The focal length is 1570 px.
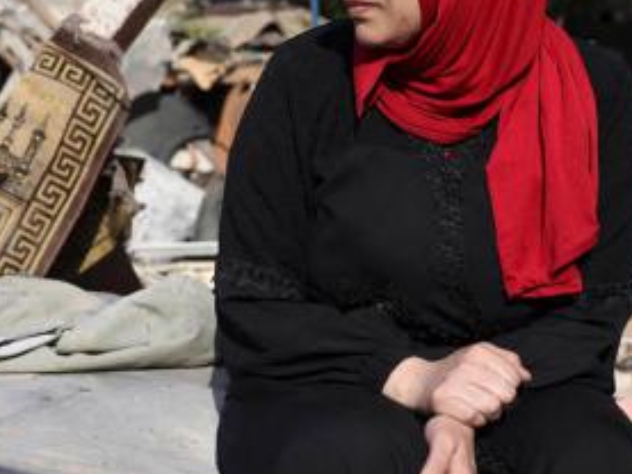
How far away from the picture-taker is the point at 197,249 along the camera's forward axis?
24.4 ft

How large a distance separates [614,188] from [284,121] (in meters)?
0.58

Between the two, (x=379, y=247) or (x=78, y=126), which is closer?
(x=379, y=247)

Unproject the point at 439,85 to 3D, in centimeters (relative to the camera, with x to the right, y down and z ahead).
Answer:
(21, -26, 268)

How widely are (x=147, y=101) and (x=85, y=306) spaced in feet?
20.4

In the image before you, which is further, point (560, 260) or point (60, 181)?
point (60, 181)

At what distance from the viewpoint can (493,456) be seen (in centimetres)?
251

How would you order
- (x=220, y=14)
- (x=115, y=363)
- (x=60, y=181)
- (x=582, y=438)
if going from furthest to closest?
(x=220, y=14) → (x=60, y=181) → (x=115, y=363) → (x=582, y=438)

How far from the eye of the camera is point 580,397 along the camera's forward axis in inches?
102

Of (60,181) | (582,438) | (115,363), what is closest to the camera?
(582,438)

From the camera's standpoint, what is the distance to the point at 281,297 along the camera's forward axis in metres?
2.65

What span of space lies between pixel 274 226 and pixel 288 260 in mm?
64

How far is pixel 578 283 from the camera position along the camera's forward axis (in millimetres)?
2676

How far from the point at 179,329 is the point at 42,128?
158 cm

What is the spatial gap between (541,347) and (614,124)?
1.41 feet

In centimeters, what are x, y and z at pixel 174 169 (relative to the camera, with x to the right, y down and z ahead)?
(-85, -40, 935)

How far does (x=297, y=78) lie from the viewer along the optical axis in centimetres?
275

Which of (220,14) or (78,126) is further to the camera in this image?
(220,14)

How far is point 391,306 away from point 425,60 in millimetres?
425

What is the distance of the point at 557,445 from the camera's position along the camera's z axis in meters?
2.44

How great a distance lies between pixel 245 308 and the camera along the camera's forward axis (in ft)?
8.67

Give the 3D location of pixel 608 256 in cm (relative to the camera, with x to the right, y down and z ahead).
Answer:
(50, 3, 270)

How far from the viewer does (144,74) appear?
31.8 feet
